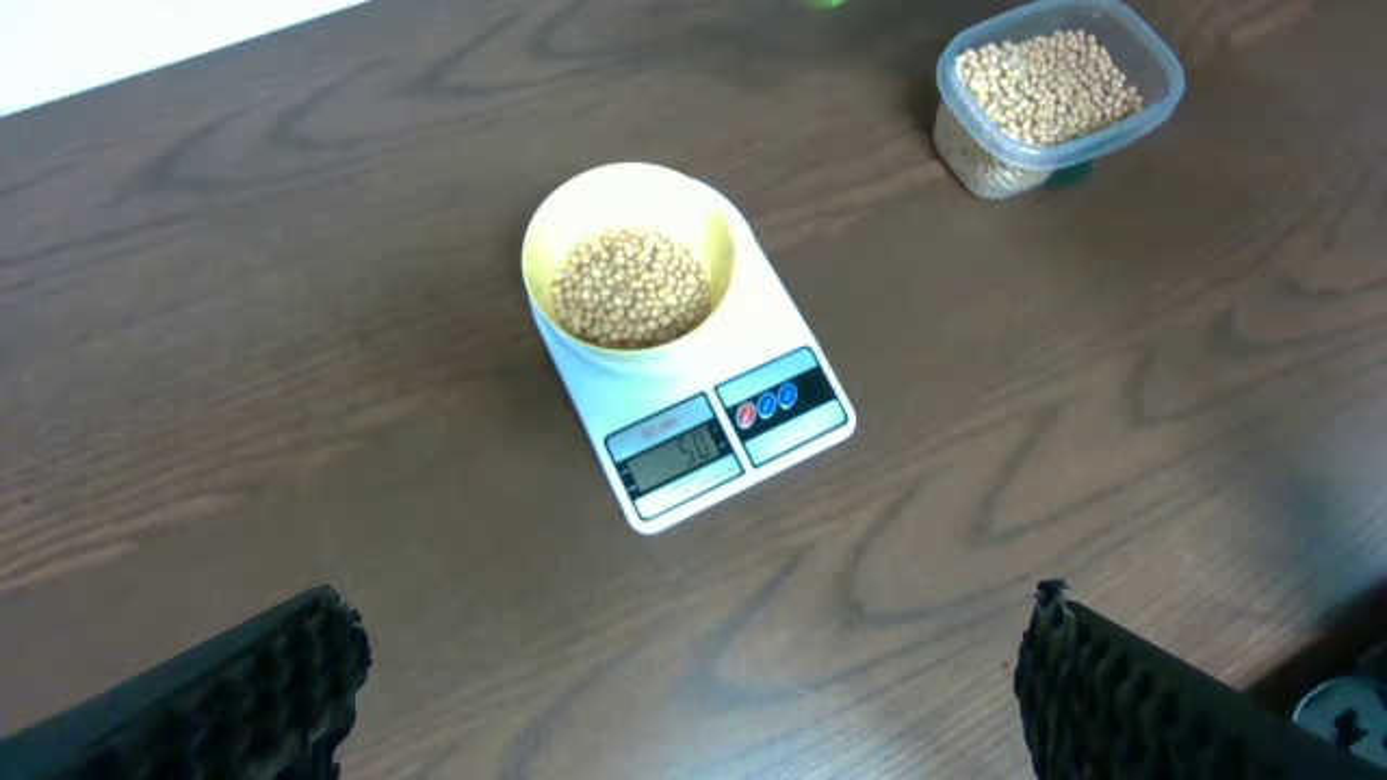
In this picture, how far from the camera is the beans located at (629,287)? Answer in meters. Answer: Looks like 0.418 meters.
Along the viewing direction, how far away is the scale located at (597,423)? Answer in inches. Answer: Roughly 16.3 inches.
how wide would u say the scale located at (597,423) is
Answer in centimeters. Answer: Around 15.1 centimeters across.
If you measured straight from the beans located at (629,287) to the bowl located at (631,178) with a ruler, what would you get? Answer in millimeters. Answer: That's roughly 62 millimeters.
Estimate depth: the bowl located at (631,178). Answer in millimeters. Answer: 407 millimeters, roughly.
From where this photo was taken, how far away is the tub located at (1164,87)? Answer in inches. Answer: About 18.6 inches.
